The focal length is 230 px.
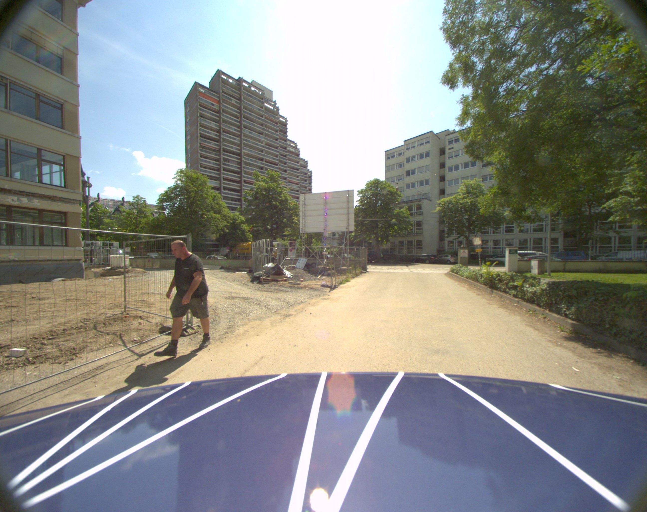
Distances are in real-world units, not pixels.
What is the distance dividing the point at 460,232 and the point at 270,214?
30.7 meters

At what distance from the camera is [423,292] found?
9.39 meters

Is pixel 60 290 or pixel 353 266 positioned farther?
pixel 353 266

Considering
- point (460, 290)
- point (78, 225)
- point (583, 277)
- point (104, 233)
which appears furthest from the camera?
point (104, 233)

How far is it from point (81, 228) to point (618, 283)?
107 ft

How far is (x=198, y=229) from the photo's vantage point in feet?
104

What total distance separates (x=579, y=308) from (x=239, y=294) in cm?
1014

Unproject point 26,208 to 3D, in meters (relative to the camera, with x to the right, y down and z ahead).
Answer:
(-19.38, -3.26, 14.74)

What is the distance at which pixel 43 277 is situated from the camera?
15.5 m

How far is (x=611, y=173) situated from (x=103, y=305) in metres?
20.6

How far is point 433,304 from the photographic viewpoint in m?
7.35

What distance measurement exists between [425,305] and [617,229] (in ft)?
165

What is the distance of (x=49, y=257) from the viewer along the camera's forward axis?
1573 cm

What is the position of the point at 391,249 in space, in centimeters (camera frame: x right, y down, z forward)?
(1398, -188, 4768)

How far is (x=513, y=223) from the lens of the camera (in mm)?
9687

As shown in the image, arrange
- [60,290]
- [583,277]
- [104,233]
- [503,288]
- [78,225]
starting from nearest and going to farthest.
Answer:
[503,288] < [60,290] < [583,277] < [78,225] < [104,233]

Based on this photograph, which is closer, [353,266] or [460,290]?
[460,290]

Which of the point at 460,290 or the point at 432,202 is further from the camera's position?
the point at 432,202

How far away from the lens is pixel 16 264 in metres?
14.4

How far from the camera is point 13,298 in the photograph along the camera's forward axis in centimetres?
865

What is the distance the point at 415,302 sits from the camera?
7.80 m

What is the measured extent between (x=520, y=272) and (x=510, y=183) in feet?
45.8

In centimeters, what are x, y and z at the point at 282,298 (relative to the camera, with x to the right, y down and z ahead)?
(-167, 156, 901)
